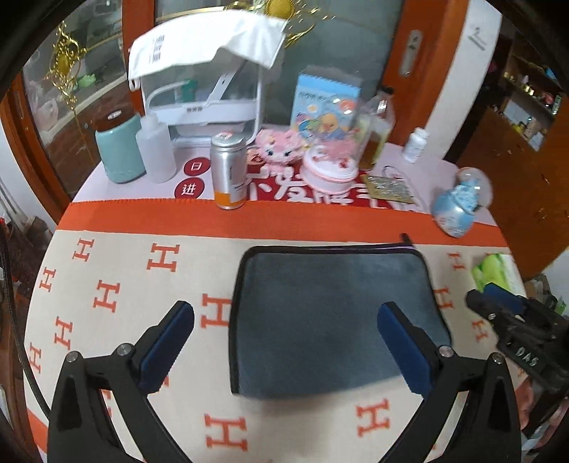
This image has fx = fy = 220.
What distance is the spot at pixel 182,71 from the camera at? The depth is 28 centimeters.
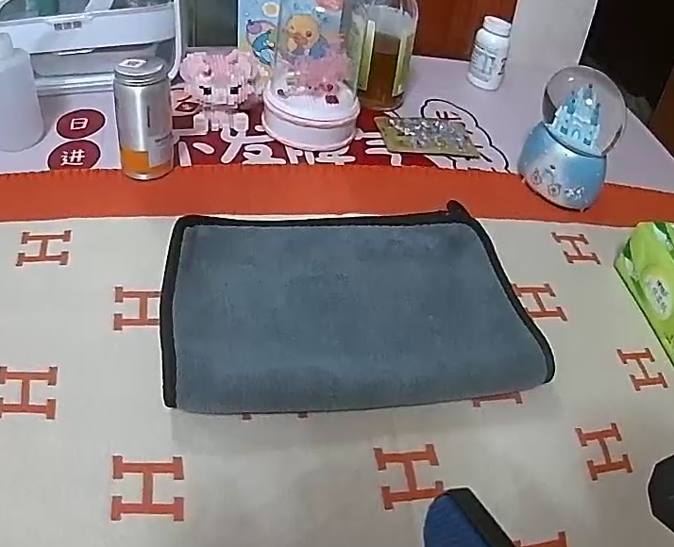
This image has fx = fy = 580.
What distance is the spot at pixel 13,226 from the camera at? The depth is 47 centimeters.
